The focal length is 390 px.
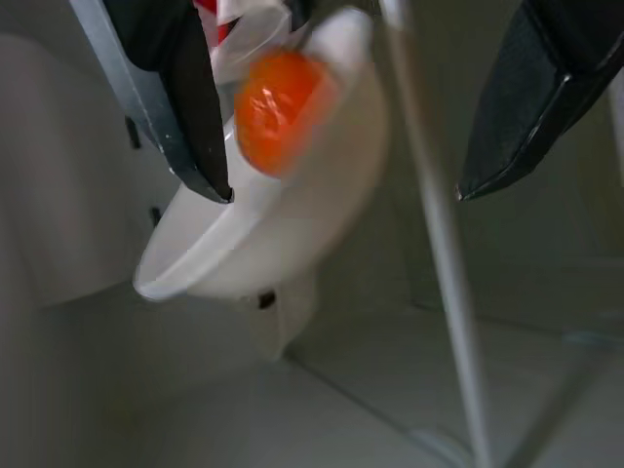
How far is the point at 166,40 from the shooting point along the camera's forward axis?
0.06m

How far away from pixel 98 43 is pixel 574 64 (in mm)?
80

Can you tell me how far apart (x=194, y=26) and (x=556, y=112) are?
7.0cm

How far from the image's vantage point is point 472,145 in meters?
0.10

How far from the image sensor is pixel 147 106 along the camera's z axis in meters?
0.07

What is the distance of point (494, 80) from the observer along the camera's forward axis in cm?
8.2

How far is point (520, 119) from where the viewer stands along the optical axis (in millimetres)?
79

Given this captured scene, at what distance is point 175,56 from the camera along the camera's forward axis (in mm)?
67

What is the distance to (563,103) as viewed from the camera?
0.230ft

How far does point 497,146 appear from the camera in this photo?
0.09 m

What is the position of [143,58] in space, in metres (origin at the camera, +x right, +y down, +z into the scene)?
(-0.027, -0.029, 0.061)

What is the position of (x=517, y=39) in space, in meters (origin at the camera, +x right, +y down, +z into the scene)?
(0.042, -0.041, 0.079)

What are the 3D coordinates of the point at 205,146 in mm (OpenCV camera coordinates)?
(-23, -20, 83)

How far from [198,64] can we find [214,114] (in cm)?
1.5

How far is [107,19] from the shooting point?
2.35 inches
